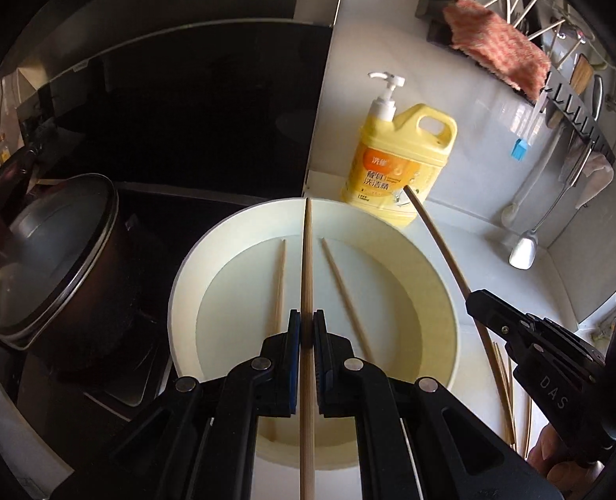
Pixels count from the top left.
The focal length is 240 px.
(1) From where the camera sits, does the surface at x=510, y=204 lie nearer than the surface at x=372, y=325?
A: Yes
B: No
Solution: B: No
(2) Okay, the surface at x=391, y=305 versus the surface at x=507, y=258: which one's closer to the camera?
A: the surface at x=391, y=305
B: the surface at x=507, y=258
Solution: A: the surface at x=391, y=305
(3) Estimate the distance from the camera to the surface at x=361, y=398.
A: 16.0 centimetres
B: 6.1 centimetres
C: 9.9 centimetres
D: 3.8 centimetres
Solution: B: 6.1 centimetres
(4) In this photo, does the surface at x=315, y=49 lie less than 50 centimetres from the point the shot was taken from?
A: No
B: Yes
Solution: B: Yes
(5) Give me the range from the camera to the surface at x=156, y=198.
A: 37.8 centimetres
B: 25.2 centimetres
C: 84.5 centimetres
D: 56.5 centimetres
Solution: A: 37.8 centimetres
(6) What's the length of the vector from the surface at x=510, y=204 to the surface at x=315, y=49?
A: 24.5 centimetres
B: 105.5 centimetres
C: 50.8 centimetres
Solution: C: 50.8 centimetres
